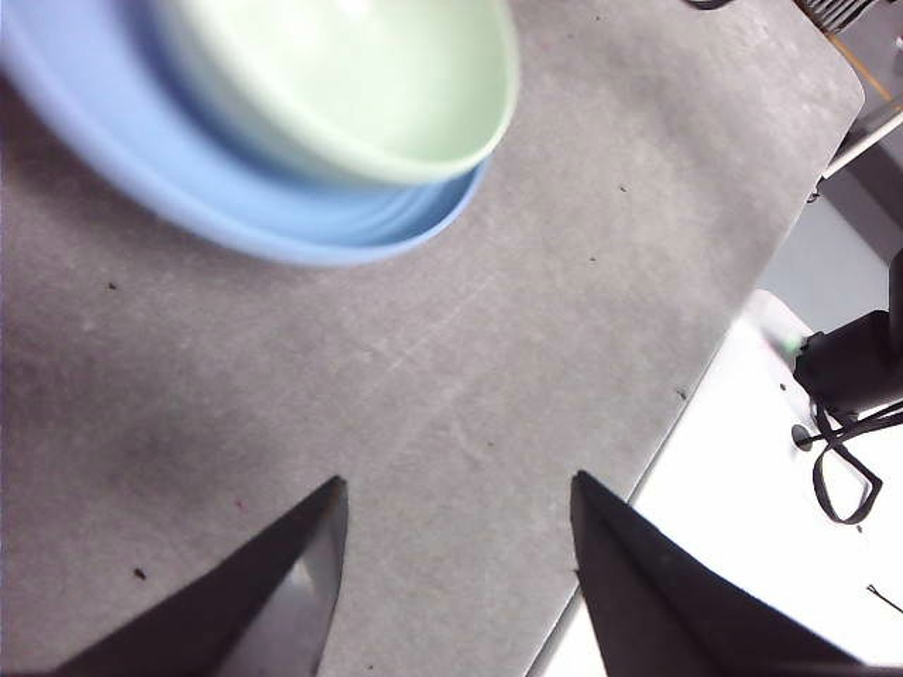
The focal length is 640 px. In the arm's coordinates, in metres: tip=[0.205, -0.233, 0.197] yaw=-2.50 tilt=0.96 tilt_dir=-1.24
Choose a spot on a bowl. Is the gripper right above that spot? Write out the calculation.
Bowl: pixel (353, 78)
Going straight down, the gripper lands at: (295, 618)
Error right in the picture ≈ -0.014 m, ignoring height (the point only appears right of the landing spot because of the viewpoint)
Error up in the picture ≈ 0.252 m
Picture right, in the arm's axes = (cos(yaw), sin(yaw)) = (cos(-2.50), sin(-2.50)) = (-0.801, -0.598)
Picture up, in the arm's axes = (-sin(yaw), cos(yaw)) = (0.598, -0.801)
Move = error right * picture right + error up * picture up = -0.014 * (-0.801, -0.598) + 0.252 * (0.598, -0.801) = (0.162, -0.193) m
New position = tip + move = (0.205, -0.233) + (0.162, -0.193) = (0.367, -0.426) m
Length of the move = sqrt(0.162^2 + (-0.193)^2) = 0.252 m
Lined up (within 0.02 m)? 0.252 >= 0.02, so no
